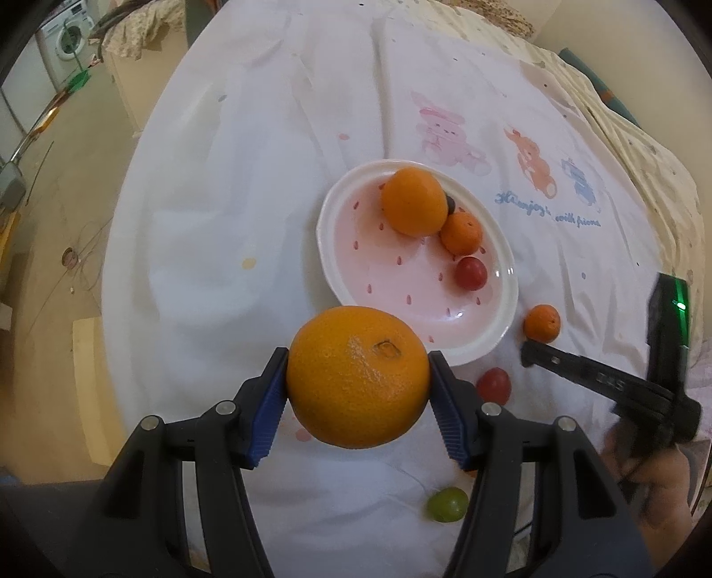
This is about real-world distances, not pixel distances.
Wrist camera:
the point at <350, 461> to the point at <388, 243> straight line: 18.4 cm
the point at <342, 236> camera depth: 22.3 cm
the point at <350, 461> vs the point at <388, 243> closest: The point at <350, 461>
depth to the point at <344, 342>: 9.5 cm
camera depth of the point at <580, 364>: 13.8 cm
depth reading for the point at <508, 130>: 36.4 cm
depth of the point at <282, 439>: 15.7 cm
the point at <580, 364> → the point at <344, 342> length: 16.9 cm
